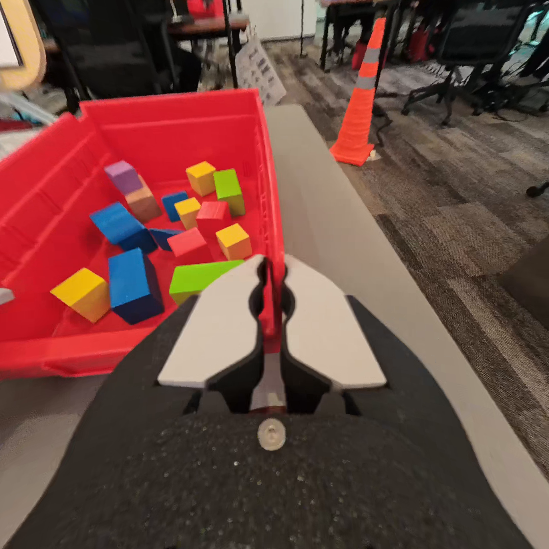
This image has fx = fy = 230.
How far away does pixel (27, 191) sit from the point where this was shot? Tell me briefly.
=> That's 194 millimetres.
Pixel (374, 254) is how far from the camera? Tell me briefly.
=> It's about 240 millimetres away.
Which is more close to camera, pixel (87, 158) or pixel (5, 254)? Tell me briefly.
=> Pixel (5, 254) is closer to the camera.
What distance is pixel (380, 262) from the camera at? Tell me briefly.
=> 232 millimetres.
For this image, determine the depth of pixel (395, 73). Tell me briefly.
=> Its depth is about 3042 millimetres.
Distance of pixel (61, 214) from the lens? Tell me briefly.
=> I'd estimate 220 millimetres.
